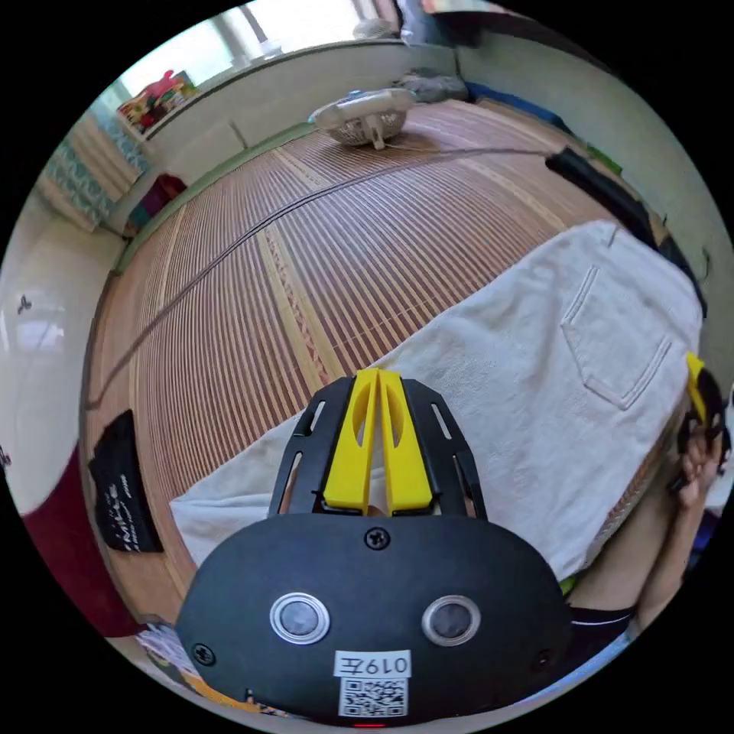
depth from camera for point (332,262)
Measure in cm. Answer in JSON.
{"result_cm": 36.1}
Checking: how far is point (443,334) from my camera right now? Measure in cm. Answer in JSON.
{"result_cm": 26.2}
Could you check which is nearer to the camera, point (369,229) or point (192,266)? Answer in JSON.
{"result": "point (369,229)"}
Is it point (255,248) or point (540,446) that's farther from the camera? Answer in JSON.
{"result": "point (255,248)"}
